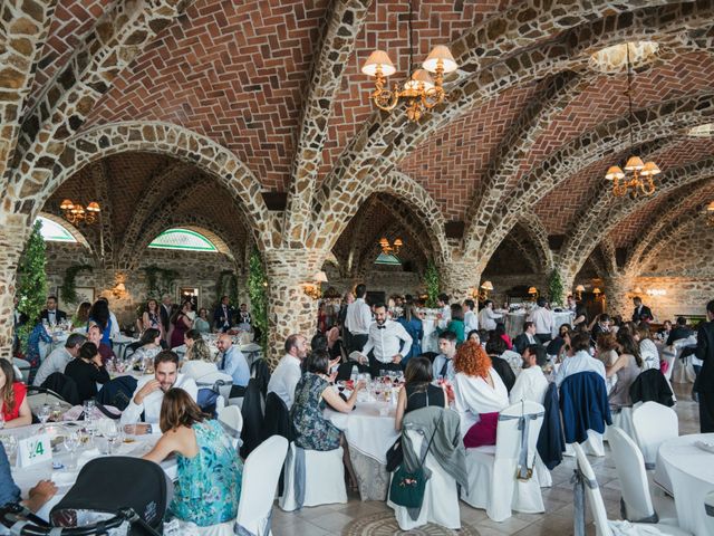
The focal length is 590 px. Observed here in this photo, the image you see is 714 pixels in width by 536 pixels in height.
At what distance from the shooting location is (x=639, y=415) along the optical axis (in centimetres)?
402

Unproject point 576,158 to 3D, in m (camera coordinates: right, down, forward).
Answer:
(4.63, -2.32, 12.49)

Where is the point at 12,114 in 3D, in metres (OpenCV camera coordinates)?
(-3.63, -1.62, 6.23)

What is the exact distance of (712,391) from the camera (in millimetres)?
5324

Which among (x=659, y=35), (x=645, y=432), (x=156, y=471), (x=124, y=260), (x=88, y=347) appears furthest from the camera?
(x=124, y=260)

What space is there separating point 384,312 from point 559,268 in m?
11.7

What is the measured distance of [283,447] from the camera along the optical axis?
326 cm

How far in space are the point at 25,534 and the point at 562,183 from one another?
50.9 ft

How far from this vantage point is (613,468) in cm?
581

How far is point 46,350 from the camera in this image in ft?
28.4

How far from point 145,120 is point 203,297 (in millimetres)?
11024

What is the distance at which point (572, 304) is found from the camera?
56.1 ft

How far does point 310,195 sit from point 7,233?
4.44 metres

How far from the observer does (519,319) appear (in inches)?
653

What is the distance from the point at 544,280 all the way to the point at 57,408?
16.0 metres

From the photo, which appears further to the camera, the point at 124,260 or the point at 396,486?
the point at 124,260

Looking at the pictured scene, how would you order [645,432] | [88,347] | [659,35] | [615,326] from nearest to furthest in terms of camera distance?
[645,432], [88,347], [659,35], [615,326]

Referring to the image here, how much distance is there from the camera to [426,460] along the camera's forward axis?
440 centimetres

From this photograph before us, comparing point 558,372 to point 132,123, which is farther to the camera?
point 132,123

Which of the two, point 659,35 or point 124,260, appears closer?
point 659,35

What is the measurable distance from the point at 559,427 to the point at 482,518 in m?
1.05

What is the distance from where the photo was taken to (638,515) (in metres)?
3.42

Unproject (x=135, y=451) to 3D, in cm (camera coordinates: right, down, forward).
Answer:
(-138, 114, 368)
